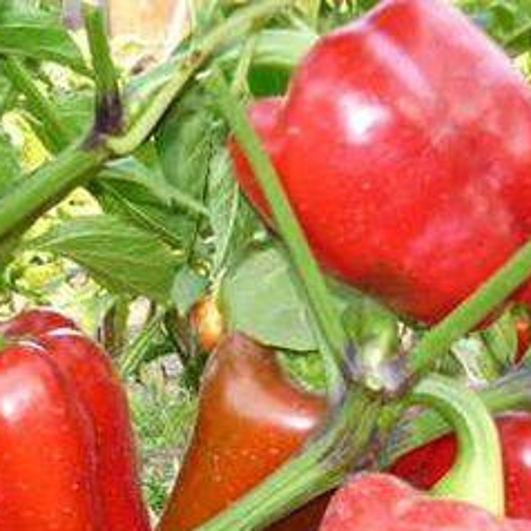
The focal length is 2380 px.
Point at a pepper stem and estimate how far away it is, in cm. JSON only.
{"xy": [471, 445], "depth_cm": 59.0}
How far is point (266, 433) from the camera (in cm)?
70.8
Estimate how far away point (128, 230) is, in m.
0.76
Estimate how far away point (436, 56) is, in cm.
61.1
